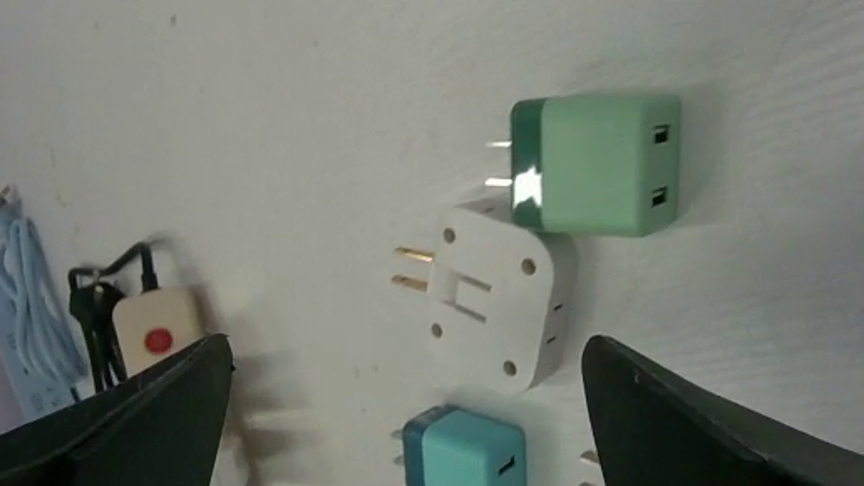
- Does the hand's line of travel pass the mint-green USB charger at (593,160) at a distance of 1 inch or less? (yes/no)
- no
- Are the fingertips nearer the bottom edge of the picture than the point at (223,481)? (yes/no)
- no
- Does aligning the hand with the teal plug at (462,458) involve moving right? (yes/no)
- yes
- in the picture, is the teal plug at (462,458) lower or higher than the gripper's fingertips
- lower
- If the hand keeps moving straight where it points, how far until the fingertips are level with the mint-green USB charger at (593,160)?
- about 6.4 centimeters
